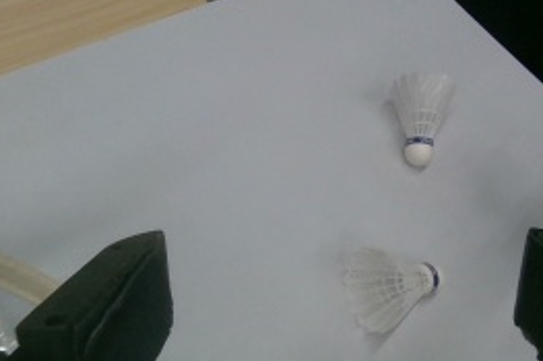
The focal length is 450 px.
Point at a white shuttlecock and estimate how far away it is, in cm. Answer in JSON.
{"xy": [389, 281], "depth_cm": 37.0}
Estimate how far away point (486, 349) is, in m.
0.371
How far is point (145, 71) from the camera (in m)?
0.390
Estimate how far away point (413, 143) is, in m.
0.413
